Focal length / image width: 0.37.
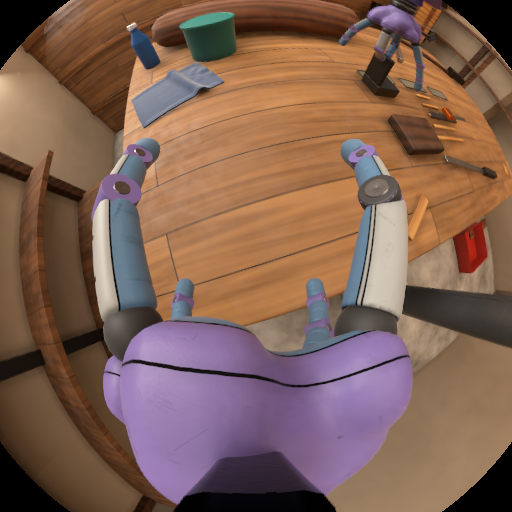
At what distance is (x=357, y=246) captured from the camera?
0.068m

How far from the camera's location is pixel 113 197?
62 millimetres

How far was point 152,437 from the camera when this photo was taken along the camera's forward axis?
17 millimetres

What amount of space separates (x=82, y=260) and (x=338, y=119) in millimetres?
1247

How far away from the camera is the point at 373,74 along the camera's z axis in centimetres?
28.5

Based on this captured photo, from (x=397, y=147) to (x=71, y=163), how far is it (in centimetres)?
157.4

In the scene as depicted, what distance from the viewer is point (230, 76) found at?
36.1 cm

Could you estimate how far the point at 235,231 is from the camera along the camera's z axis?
33.5 cm

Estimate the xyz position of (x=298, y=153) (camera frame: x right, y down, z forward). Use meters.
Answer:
(0.085, -0.206, 0.339)

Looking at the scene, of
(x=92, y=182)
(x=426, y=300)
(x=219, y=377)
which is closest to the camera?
(x=219, y=377)

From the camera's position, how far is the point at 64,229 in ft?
2.080

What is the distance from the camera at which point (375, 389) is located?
0.031 metres

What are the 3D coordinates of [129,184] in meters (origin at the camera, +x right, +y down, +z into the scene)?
(-0.060, -0.034, 0.072)

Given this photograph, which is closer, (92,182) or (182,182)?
(182,182)

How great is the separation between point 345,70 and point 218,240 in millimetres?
669

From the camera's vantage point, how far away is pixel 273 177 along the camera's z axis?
33.8cm

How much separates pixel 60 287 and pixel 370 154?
43.57 inches

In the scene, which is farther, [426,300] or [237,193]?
[426,300]

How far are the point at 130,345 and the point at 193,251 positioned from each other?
318 mm

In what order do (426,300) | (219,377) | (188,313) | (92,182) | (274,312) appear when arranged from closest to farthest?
(219,377) → (188,313) → (274,312) → (426,300) → (92,182)

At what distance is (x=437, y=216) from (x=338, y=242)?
31.8 cm

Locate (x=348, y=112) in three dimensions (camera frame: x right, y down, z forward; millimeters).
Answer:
(231, -359, 342)
